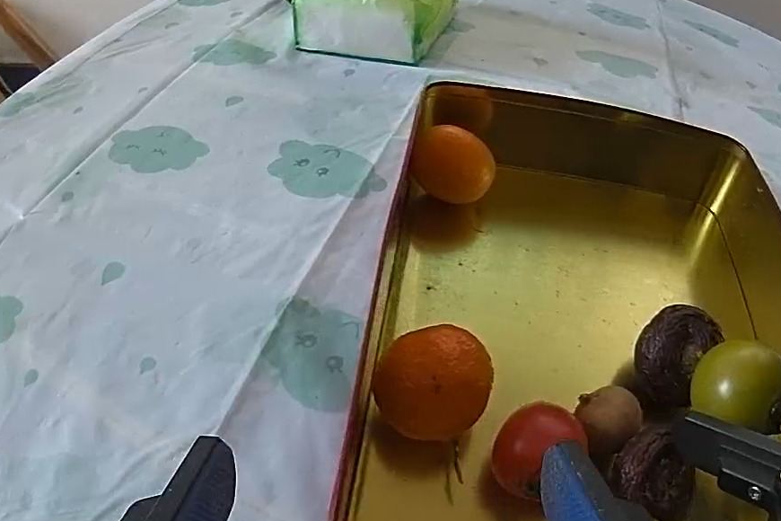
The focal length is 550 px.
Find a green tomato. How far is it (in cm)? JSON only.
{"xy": [740, 379], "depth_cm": 14.0}
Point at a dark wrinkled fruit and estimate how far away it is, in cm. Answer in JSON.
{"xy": [650, 476], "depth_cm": 15.4}
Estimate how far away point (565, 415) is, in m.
0.168
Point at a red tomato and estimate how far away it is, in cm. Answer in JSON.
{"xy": [535, 428], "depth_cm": 16.2}
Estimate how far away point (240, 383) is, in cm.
20.1
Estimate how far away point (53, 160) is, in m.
0.290
